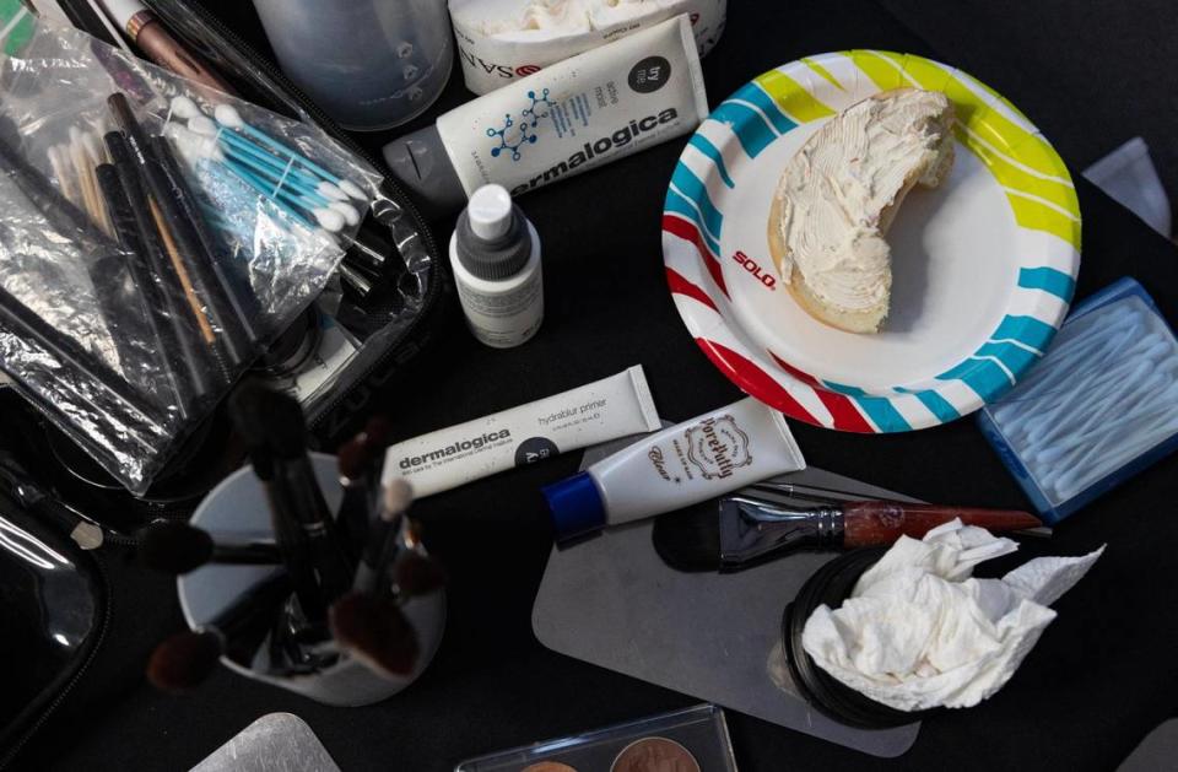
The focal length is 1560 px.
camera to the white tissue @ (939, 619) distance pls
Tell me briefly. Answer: Roughly 26.2 inches from the viewpoint.
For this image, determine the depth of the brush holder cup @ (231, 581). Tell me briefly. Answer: It's 24.6 inches away.
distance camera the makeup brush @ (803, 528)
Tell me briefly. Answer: About 29.4 inches from the camera.
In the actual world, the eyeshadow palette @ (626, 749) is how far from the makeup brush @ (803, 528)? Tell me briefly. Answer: I get 5.3 inches.
